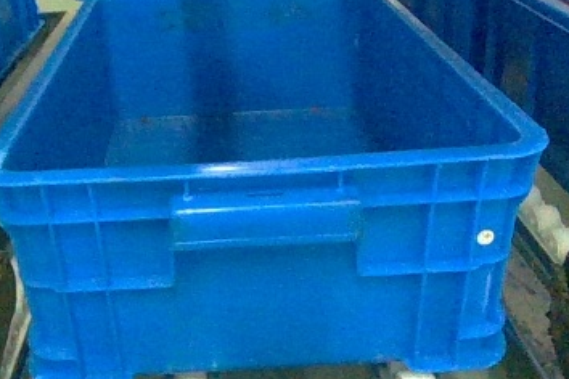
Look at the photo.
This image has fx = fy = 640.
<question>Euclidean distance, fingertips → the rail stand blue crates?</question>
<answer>Roughly 0.243 m</answer>
